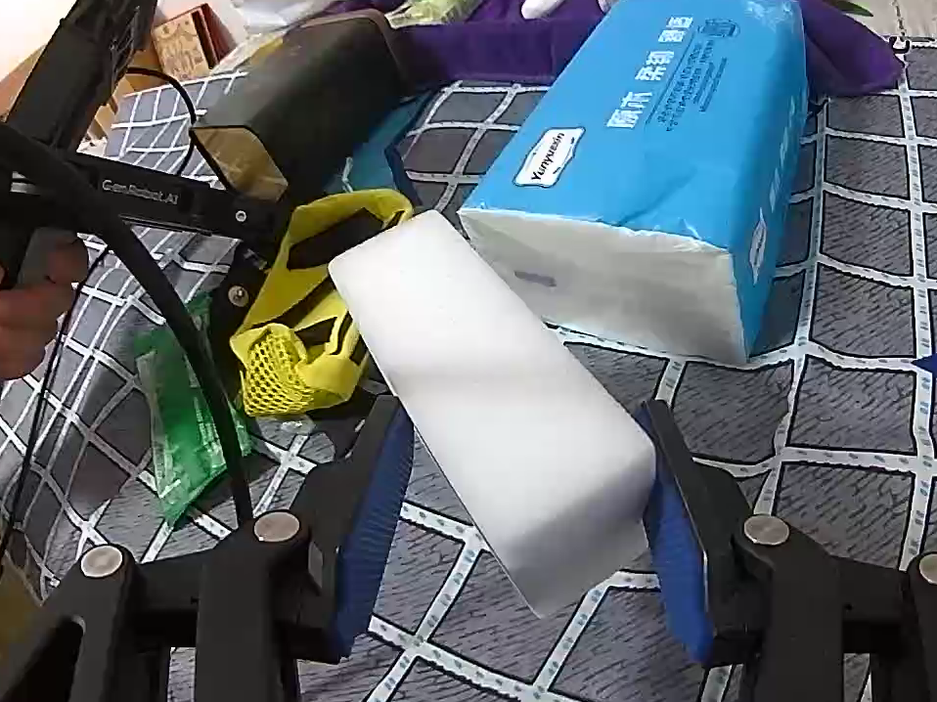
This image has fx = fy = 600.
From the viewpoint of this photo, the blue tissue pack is 162 mm away.
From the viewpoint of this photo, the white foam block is 99 mm away.
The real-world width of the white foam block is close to 33 mm.
